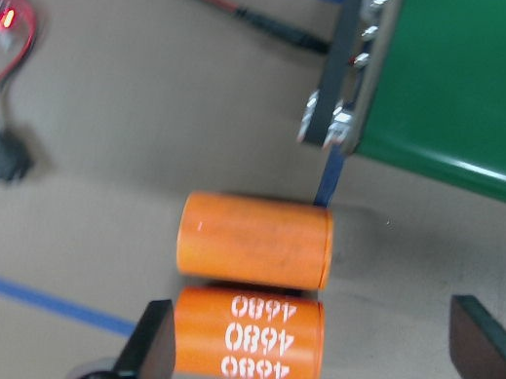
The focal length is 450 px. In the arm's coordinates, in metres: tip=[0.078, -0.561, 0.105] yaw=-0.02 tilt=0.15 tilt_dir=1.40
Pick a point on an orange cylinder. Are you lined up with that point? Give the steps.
Orange cylinder: at (275, 243)
Where the gripper would land: (293, 258)
Error right in the picture ~ -0.010 m
Error up in the picture ~ 0.008 m
Picture right, in the arm's axes = (cos(yaw), sin(yaw)) = (cos(-0.02), sin(-0.02)) = (1.000, -0.020)
Picture up, in the arm's axes = (-sin(yaw), cos(yaw)) = (0.020, 1.000)
Move = error right * picture right + error up * picture up = -0.010 * (1.000, -0.020) + 0.008 * (0.020, 1.000) = (-0.010, 0.008) m
Target = tip + move = (0.078, -0.561) + (-0.010, 0.008) = (0.068, -0.553) m
Distance to move = sqrt((-0.010)**2 + 0.008**2) = 0.013 m
Lined up (within 0.02 m)? 0.013 < 0.02, so yes
